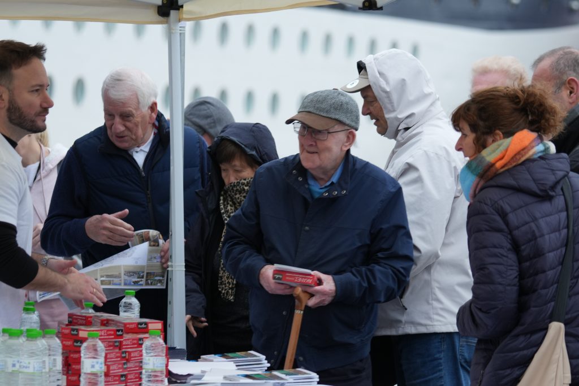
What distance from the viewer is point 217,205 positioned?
8.10 metres

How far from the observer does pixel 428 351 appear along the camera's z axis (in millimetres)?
7121

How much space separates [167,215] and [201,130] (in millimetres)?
2531

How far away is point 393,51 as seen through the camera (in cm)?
760

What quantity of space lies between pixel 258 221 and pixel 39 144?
371 centimetres

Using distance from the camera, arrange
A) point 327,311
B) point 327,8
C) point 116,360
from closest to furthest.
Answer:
1. point 116,360
2. point 327,311
3. point 327,8

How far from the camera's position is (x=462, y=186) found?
20.2 ft

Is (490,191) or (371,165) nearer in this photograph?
(490,191)

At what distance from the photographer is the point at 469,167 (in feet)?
19.7

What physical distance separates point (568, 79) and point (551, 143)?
257cm

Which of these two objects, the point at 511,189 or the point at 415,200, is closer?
the point at 511,189

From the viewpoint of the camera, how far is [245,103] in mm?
32594

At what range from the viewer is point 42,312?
9.48 m

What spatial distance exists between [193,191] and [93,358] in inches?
134

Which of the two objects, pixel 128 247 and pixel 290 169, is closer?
pixel 290 169

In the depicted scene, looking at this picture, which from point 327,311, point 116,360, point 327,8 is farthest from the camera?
point 327,8

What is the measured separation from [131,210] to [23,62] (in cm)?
140

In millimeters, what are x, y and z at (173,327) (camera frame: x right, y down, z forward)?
(-489, 569, 7449)

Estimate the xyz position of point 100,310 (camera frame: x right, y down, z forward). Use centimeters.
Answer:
(-89, 56, 834)

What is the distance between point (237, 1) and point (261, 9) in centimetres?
16

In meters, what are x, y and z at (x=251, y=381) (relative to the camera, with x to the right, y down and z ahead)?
(-0.12, 0.60, 5.62)

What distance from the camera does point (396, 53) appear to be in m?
7.55

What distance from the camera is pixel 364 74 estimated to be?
769 centimetres
